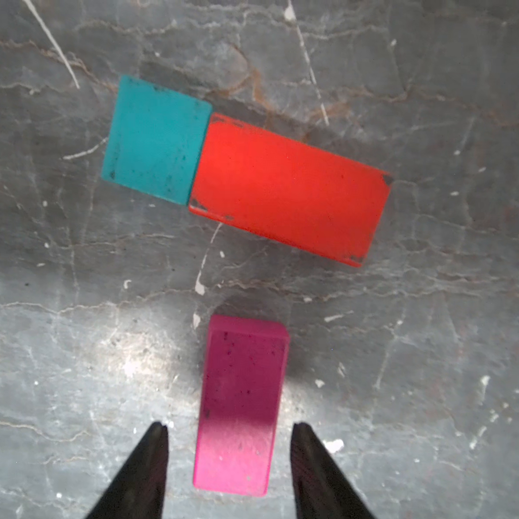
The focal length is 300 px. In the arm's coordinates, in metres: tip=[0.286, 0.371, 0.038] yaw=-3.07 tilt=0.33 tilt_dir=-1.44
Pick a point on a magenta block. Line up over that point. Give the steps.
Magenta block: at (242, 400)
Where the gripper would land: (235, 418)
Offset right in the image ≈ 0.002 m
Offset up in the image ≈ 0.007 m
Image right, in the arm's axes = (cos(yaw), sin(yaw)) = (cos(-3.07), sin(-3.07)) = (-0.997, -0.072)
Image up, in the arm's axes = (-sin(yaw), cos(yaw)) = (0.072, -0.997)
Move = offset right × image right + offset up × image up = 0.002 × (-0.997, -0.072) + 0.007 × (0.072, -0.997) = (-0.001, -0.007) m
Goal = tip + move = (0.286, 0.371) + (-0.001, -0.007) = (0.285, 0.364) m
Distance to move = √((-0.001)² + (-0.007)²) = 0.007 m
Lined up before the move (within 0.02 m)? 0.007 < 0.02, so yes
